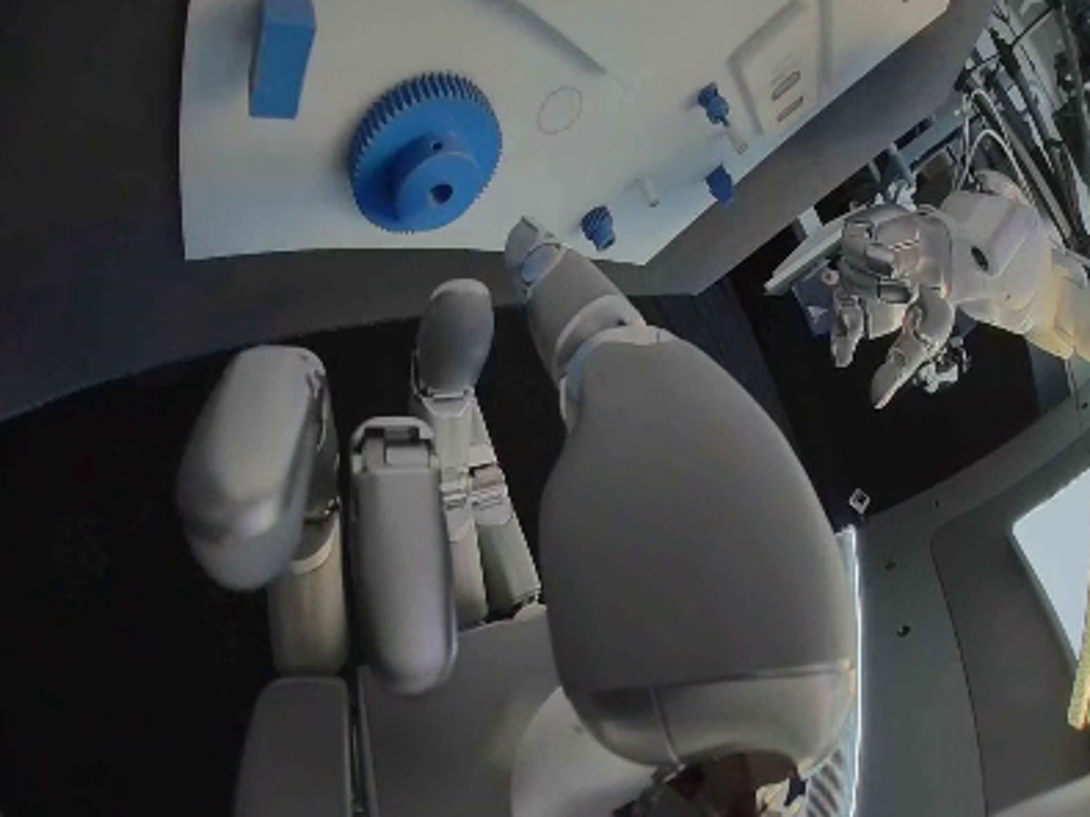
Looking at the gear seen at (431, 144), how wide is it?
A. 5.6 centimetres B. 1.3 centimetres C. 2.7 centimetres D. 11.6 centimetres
A.
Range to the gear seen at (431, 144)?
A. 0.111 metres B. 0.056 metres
A.
